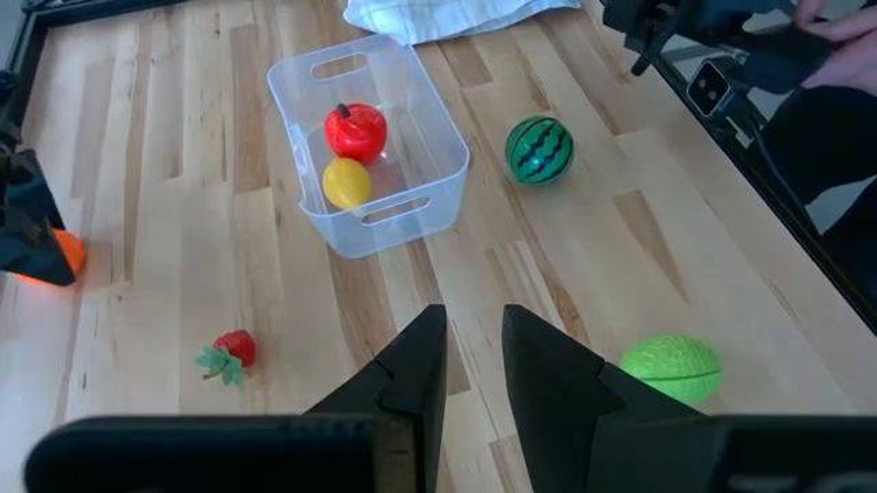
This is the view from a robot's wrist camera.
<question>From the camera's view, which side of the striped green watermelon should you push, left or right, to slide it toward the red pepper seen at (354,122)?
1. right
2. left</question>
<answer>1</answer>
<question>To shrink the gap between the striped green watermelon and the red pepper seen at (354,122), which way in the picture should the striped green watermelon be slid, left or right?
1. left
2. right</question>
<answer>1</answer>
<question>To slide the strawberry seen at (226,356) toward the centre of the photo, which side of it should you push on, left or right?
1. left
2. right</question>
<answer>1</answer>
